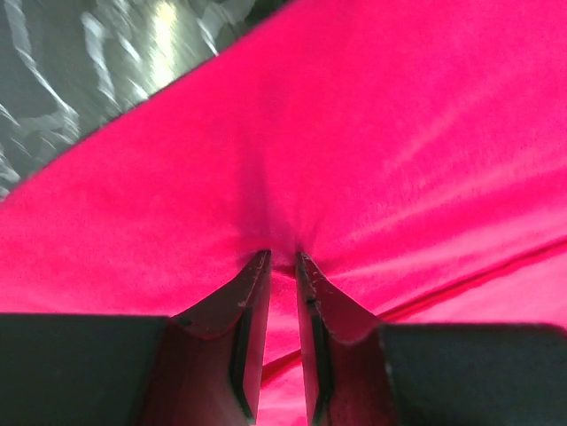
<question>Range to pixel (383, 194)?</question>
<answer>0.135 metres.</answer>
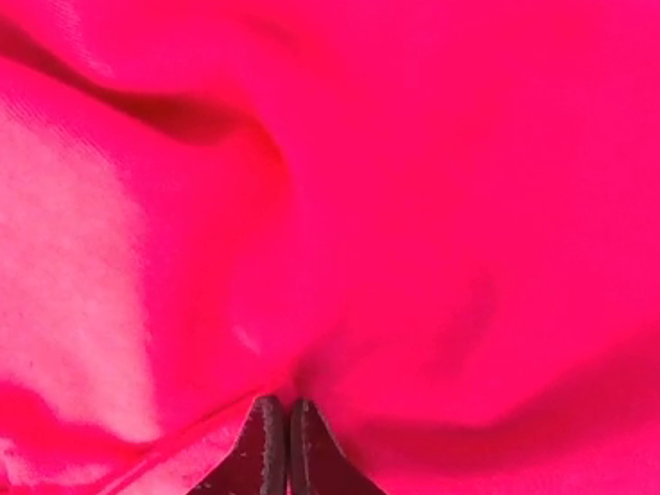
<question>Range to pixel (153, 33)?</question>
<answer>0.118 metres.</answer>
